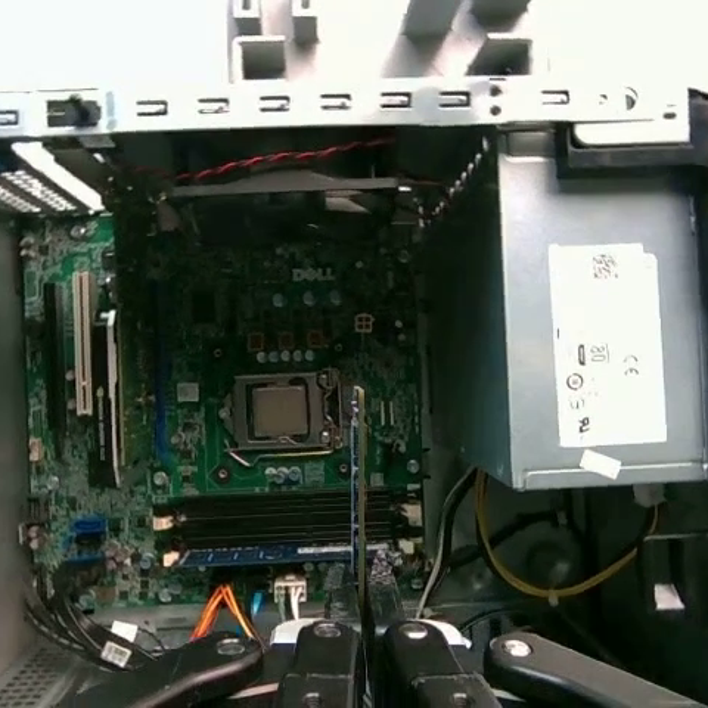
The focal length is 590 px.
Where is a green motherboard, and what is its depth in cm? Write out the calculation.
Location: (195, 368)
Edge pixels: (28, 408), (420, 398)
Apparent size = sqrt((420 - 28)**2 + (408 - 398)**2) = 392 px
True size ~ 24.3 cm
Depth = focal length * true size / apparent size = 590 * 24.3 / 392 = 36.6 cm
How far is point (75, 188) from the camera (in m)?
0.31
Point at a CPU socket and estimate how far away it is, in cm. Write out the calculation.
Location: (273, 412)
Edge pixels: (221, 415), (339, 409)
Apparent size = sqrt((339 - 221)**2 + (415 - 409)**2) = 118 px
True size ~ 7.3 cm
Depth = focal length * true size / apparent size = 590 * 7.3 / 118 = 36.5 cm
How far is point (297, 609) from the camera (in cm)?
33.0
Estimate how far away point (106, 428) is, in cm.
29.0
